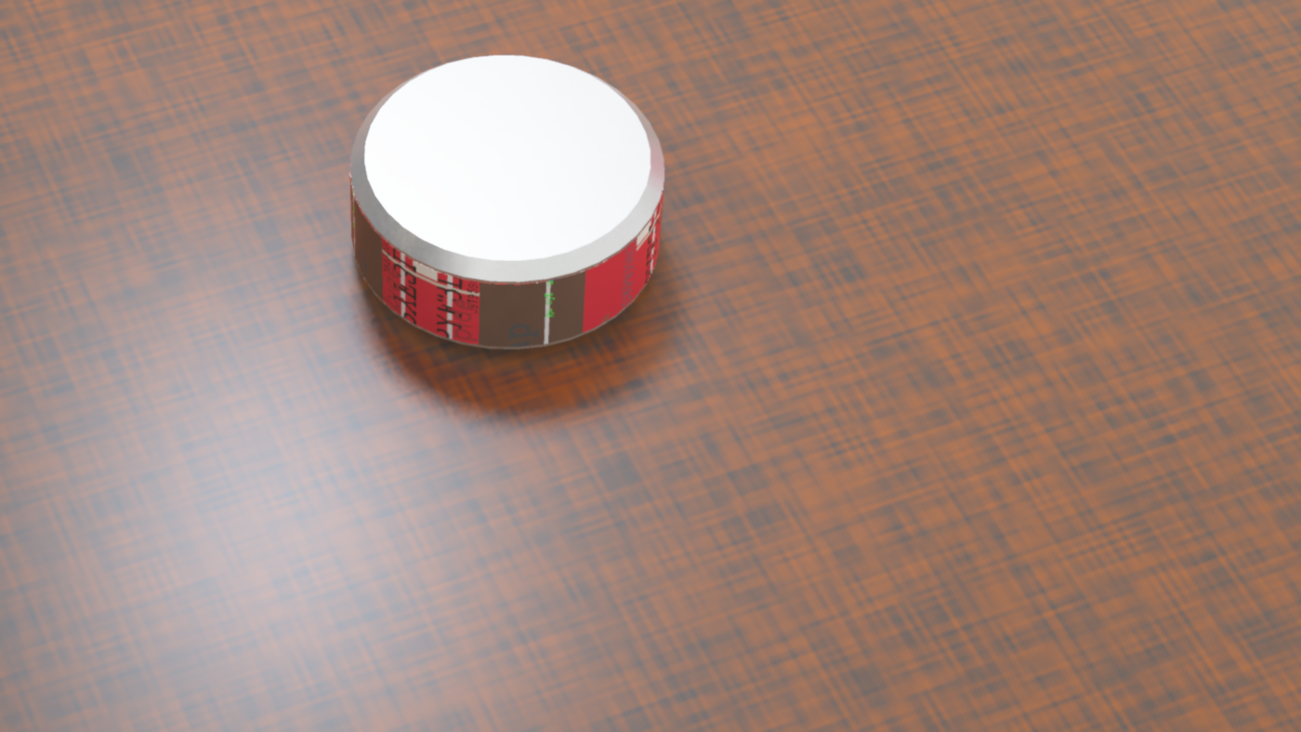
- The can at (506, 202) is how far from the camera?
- ~94.7 cm
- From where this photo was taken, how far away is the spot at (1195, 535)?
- ~92.9 cm
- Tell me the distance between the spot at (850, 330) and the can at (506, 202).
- ~10.1 cm
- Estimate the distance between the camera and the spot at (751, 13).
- ~105.0 cm
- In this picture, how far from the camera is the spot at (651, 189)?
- ~95.5 cm
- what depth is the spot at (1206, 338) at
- ~97.4 cm
